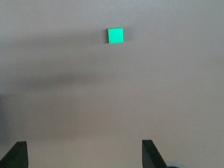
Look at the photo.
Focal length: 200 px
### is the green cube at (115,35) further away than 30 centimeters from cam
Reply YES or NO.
YES

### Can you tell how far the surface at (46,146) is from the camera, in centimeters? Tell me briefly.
The surface at (46,146) has a depth from the camera of 60.8 centimeters.

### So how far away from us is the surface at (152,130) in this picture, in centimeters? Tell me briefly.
The depth of the surface at (152,130) is 60.6 centimeters.

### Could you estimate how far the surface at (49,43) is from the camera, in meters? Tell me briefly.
In this image, the depth of the surface at (49,43) is roughly 0.495 meters.

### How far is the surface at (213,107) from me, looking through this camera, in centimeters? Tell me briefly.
Looking through the camera, the surface at (213,107) is about 58.8 centimeters away.

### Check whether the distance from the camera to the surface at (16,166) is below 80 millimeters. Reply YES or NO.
NO

